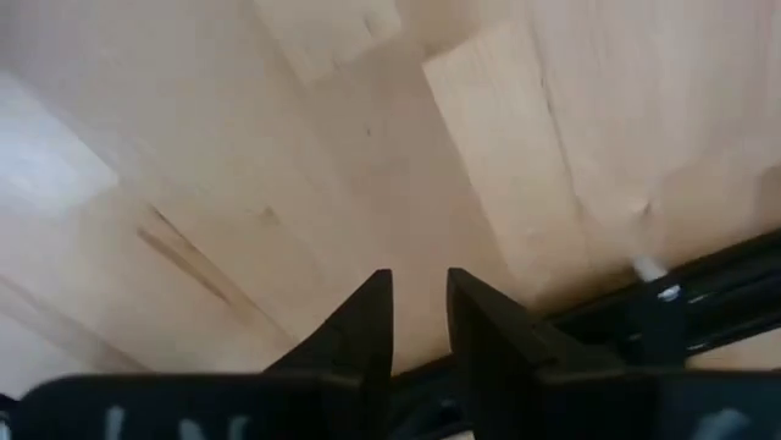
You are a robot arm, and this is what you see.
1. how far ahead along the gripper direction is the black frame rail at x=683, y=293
13cm
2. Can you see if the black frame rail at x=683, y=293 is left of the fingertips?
No
